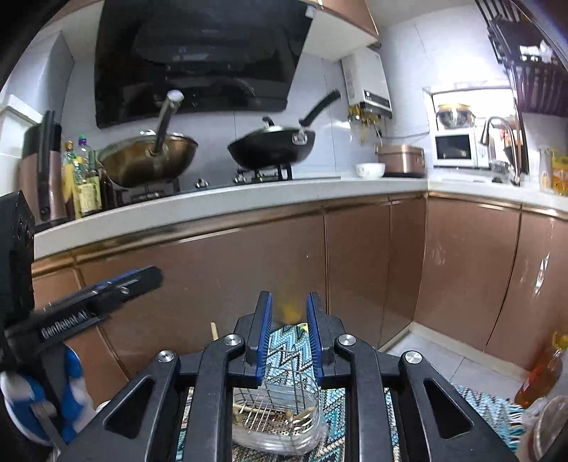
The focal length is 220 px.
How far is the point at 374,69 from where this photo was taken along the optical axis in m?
1.09

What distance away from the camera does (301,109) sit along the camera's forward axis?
1.06 m

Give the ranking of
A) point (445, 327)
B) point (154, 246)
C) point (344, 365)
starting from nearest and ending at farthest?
point (344, 365), point (154, 246), point (445, 327)

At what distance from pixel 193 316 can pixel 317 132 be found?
1.13 m

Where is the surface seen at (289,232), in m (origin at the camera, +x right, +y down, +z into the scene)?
(0.001, -0.021, 0.486)

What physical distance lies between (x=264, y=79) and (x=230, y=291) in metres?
0.89

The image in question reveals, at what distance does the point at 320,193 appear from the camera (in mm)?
503

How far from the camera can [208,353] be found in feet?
0.23

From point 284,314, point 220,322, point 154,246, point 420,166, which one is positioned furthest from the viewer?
point 420,166

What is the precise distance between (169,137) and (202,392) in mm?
582

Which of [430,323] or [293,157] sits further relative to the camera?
[430,323]

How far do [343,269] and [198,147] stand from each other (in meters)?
0.78

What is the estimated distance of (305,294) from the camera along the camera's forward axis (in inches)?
21.54

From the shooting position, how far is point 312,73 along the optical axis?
1046 mm

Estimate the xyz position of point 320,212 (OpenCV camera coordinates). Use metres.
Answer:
(0.077, -0.070, 0.521)

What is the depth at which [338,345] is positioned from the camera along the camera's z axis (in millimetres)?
76

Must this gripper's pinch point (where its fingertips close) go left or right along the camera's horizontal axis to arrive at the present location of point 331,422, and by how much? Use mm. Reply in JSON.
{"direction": "right", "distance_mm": 65}

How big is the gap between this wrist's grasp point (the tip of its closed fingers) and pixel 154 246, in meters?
0.33

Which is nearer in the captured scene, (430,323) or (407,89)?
(430,323)

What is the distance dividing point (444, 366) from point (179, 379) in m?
1.14

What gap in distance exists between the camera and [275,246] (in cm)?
47.6

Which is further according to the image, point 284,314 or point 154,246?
point 284,314

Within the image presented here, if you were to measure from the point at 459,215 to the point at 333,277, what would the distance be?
61.5cm

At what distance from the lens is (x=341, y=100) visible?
117.5 cm

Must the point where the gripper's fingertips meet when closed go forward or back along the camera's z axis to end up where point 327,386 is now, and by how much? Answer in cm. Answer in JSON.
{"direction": "back", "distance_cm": 6.2}

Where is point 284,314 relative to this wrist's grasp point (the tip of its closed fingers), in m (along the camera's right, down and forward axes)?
(-0.010, 0.143, 0.397)

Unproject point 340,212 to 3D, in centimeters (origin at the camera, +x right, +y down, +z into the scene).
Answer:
(13.4, -7.7, 55.4)
